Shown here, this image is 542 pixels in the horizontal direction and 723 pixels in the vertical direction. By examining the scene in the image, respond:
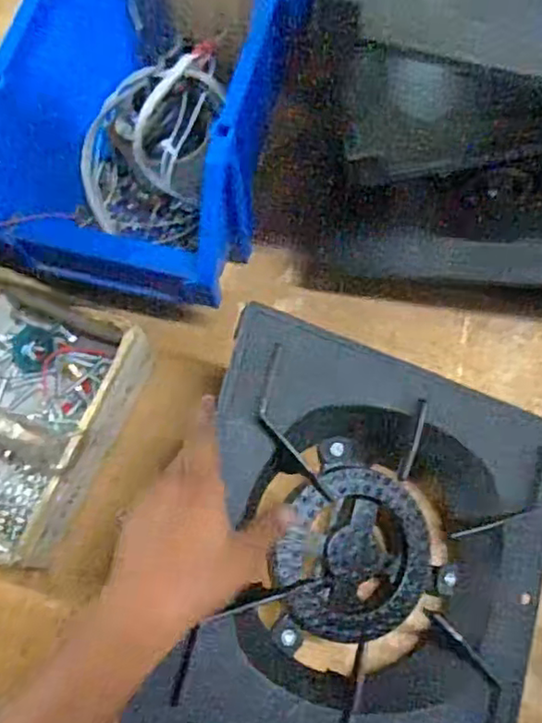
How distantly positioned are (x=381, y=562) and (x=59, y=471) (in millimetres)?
264

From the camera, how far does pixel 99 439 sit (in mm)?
540

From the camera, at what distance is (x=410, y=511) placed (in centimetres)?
50.2

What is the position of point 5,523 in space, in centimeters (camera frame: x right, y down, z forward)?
(-22.8, 14.1, 54.2)

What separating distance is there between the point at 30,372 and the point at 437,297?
0.40 metres

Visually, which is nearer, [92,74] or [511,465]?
[511,465]

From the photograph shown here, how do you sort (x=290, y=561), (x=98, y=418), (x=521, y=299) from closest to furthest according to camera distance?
(x=290, y=561)
(x=98, y=418)
(x=521, y=299)

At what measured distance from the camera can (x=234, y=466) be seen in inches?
16.73

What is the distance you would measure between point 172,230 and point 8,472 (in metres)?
0.28

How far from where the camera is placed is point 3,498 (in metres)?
0.56

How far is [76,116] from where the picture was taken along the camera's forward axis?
64.1 cm

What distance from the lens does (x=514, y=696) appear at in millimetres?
460

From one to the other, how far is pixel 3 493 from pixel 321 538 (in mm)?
291

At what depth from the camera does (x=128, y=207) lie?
675 millimetres

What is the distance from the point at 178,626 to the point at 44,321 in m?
0.36

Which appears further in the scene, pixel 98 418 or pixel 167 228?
pixel 167 228

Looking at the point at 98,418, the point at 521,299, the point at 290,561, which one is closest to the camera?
the point at 290,561

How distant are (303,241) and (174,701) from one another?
423mm

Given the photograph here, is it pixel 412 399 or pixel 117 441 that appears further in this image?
pixel 117 441

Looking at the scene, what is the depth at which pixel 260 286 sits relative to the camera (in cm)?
63.6

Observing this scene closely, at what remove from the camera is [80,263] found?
540 millimetres

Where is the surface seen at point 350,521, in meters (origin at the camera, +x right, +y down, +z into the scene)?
(0.062, 0.128, 0.487)

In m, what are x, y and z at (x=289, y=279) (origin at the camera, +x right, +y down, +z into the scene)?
(0.020, -0.079, 0.645)
